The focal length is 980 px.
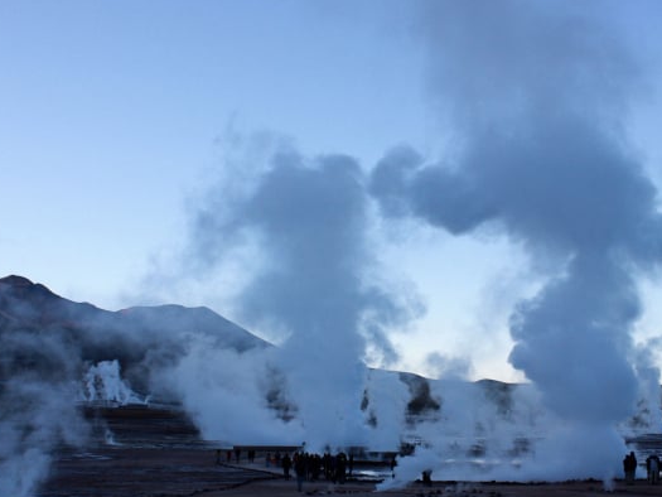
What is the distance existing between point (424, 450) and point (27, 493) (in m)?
16.1

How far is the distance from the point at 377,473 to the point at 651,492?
1855 centimetres

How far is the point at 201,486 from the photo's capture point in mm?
41010

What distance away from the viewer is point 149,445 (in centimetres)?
7604

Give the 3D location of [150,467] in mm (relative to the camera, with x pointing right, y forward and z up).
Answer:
(-9390, 51649, -11436)

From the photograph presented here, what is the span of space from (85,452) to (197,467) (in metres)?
13.7

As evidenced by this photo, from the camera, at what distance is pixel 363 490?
1549 inches

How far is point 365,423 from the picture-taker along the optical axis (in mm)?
73309

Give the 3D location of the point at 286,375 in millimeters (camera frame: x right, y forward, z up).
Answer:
(-3267, 73212, -9448)

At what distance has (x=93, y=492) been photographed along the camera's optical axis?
36.4m

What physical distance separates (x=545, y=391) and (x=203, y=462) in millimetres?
22475

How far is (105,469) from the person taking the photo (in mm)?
48811

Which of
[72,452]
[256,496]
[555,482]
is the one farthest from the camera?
[72,452]

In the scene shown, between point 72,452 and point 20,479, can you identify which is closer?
point 20,479

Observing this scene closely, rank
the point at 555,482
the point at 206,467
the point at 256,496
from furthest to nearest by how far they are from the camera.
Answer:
1. the point at 206,467
2. the point at 555,482
3. the point at 256,496

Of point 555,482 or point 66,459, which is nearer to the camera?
point 555,482

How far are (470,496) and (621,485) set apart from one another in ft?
34.4

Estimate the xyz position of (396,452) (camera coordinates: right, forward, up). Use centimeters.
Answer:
(446, 6642, -1386)

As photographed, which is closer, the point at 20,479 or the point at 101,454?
the point at 20,479

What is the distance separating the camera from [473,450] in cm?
7269

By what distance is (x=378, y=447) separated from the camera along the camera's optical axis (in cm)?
7110

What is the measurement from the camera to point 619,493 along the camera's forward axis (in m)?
36.2

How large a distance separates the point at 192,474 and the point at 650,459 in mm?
21427
